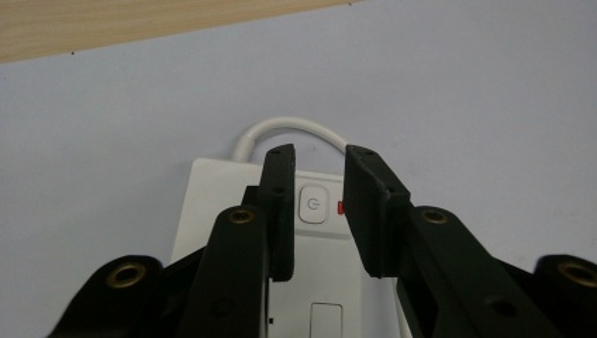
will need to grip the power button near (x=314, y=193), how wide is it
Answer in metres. 0.013 m
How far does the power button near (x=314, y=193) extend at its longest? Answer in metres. 0.019 m
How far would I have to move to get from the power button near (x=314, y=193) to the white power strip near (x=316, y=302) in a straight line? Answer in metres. 0.050 m
